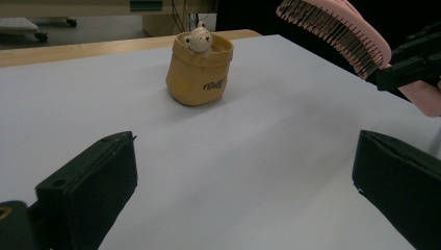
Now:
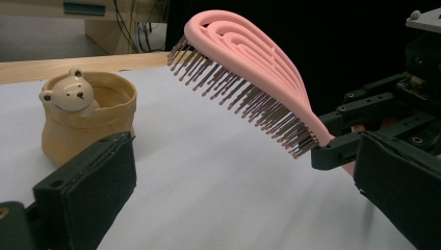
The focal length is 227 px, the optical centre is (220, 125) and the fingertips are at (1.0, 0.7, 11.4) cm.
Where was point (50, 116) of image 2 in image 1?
[179, 59]
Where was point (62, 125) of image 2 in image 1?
[189, 65]
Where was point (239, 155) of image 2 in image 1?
[311, 100]
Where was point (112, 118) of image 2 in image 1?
[220, 61]
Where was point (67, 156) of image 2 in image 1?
[187, 92]
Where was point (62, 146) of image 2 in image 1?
[183, 84]
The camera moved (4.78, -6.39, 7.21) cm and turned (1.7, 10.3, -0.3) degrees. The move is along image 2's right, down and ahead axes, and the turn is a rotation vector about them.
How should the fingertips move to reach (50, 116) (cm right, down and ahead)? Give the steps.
In image 1: (179, 59)
Lens distortion: small
With the camera's turn undone = (179, 59) rotated by (-1.7, -10.3, 0.3) degrees = (136, 63)
Disparity in x = 136 - 50 = 86 px
Pixels from centre = 136 - 220 = -84 px
Depth = (focal length * move right - pixels from centre * move ahead) / disparity = (227 * 4.78 - (-84) * 7.21) / 86 = (1085.06 - (-605.64)) / 86 = 1690.7 / 86 = 19.7 cm
Right of the camera: about -15.0 cm
Down from the camera: about -0.8 cm
From the fingertips = (right, down, depth) - fingertips = (-15.0, -0.8, 19.7) - (1.0, 0.7, 11.4) = (-16.0, -1.5, 8.3) cm
Would closing now pinch that exact spot? no
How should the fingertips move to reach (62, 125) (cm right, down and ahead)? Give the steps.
In image 1: (189, 65)
Lens distortion: small
With the camera's turn undone = (189, 65) rotated by (-1.7, -10.3, 0.3) degrees = (147, 70)
Disparity in x = 147 - 62 = 85 px
Pixels from centre = 147 - 220 = -73 px
Depth = (focal length * move right - pixels from centre * move ahead) / disparity = (227 * 4.78 - (-73) * 7.21) / 85 = (1085.06 - (-526.33)) / 85 = 1611.39 / 85 = 19.0 cm
Right of the camera: about -13.4 cm
Down from the camera: about 0.0 cm
From the fingertips = (right, down, depth) - fingertips = (-13.4, 0.0, 19.0) - (1.0, 0.7, 11.4) = (-14.4, -0.7, 7.6) cm
Would closing now pinch that exact spot? no
